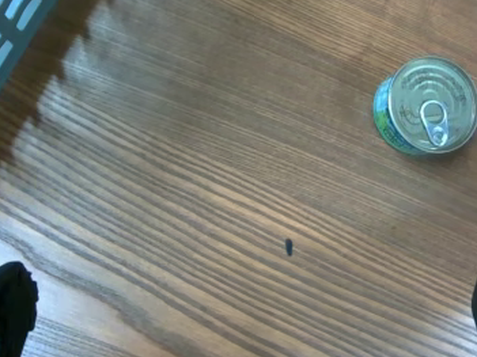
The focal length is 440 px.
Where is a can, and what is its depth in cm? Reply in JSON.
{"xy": [427, 101], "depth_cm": 33.7}
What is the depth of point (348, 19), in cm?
37.2
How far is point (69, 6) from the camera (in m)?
0.343
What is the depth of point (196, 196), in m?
0.336
